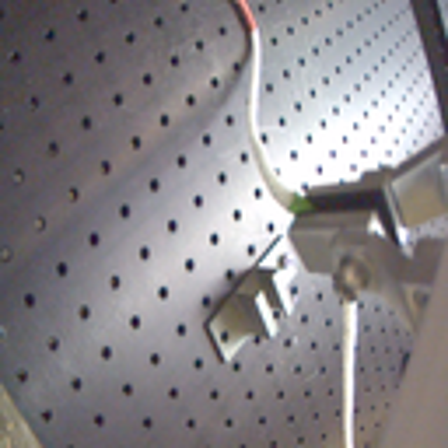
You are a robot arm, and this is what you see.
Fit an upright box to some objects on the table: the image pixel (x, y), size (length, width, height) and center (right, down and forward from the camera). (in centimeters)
- metal bracket: [257, 306]; [9.3, 4.6, 3.0]; [3.6, 4.8, 28.2] cm

